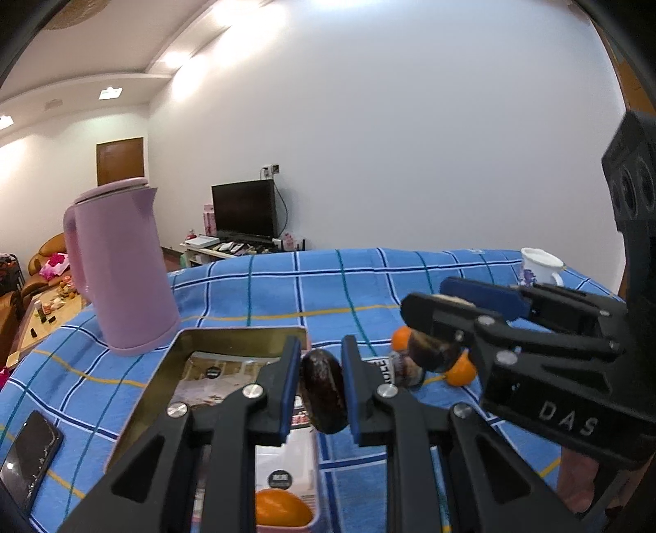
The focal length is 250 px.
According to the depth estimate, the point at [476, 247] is 4 feet from the camera.
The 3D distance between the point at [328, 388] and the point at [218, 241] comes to 7 feet.
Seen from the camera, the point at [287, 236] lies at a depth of 6 feet.
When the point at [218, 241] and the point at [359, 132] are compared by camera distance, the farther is the point at [218, 241].
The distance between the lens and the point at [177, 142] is 8 feet.
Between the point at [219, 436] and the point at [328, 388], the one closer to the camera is the point at [219, 436].
